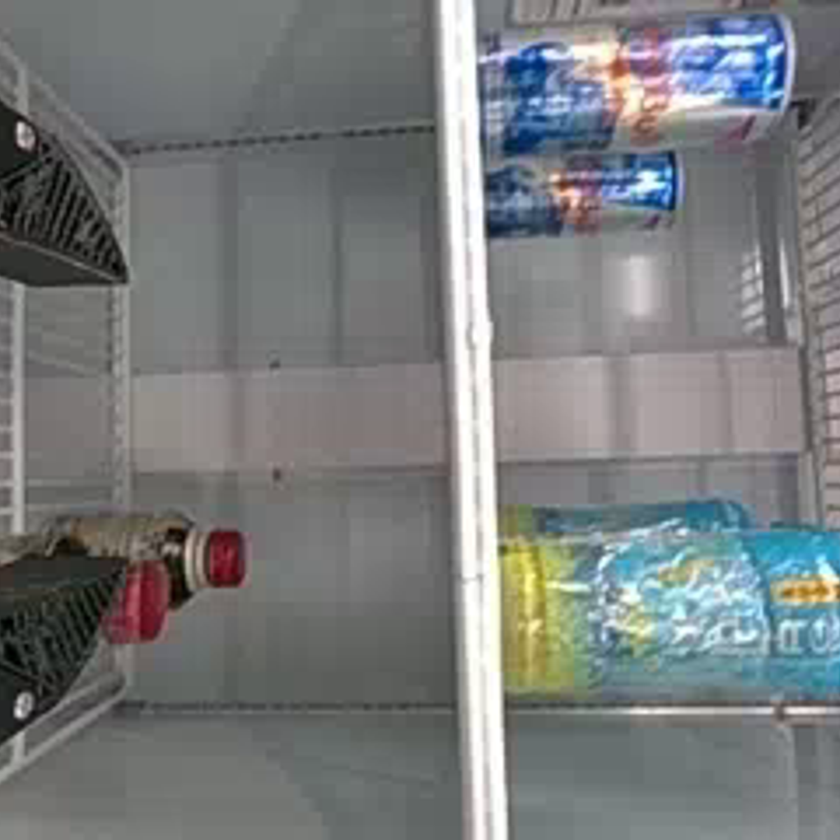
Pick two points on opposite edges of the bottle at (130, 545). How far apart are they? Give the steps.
Physical size ≈ 13.3 cm
Opposite edges: (52, 521), (242, 581)
Size in pixels = √((242 - 52)² + (581 - 521)²) = 199 px
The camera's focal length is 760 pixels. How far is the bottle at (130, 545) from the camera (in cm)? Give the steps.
Distance from the camera = focal length × physical size / size in pixels = 760 × 13.3 / 199 = 50.8 cm
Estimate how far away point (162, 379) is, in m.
0.645
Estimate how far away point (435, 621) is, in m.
0.619
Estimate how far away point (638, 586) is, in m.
0.308
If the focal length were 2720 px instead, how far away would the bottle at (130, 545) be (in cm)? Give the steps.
Distance from the camera = focal length × physical size / size in pixels = 2720 × 13.3 / 199 = 181.8 cm
